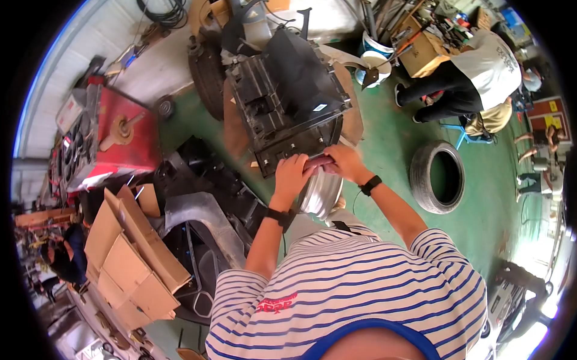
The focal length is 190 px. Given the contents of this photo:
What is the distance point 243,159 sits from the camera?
1359mm

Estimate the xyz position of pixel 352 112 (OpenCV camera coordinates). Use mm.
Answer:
(260, -282, 702)

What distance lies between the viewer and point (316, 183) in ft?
3.21

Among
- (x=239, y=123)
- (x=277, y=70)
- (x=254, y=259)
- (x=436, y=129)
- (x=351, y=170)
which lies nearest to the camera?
(x=254, y=259)

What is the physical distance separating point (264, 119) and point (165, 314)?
1.33m

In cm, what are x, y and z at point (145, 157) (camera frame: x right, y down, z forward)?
(-111.5, -19.4, 112.6)

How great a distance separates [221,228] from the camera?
103.8 cm

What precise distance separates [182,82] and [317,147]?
4.792 feet

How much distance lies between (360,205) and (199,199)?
1.22 m

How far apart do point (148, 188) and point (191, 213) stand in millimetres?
540

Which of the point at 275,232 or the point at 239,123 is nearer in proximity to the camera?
the point at 275,232

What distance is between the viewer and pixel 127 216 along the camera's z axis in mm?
790

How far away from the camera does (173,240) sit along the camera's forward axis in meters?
1.12

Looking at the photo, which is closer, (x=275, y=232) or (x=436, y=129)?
(x=275, y=232)

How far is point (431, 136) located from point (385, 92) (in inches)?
23.71

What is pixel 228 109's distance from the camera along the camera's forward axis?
2.254 ft

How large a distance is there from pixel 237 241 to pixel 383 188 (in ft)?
2.93

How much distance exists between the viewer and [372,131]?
4.722 ft

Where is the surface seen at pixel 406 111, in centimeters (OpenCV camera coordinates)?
(105.3, -64.1, 136.1)

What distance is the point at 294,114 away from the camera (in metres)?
0.55

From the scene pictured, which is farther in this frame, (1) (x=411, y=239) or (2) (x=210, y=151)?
(2) (x=210, y=151)

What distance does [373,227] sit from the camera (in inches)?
53.83

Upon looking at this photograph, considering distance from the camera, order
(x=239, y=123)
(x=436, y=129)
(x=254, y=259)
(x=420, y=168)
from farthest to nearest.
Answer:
(x=436, y=129), (x=420, y=168), (x=239, y=123), (x=254, y=259)
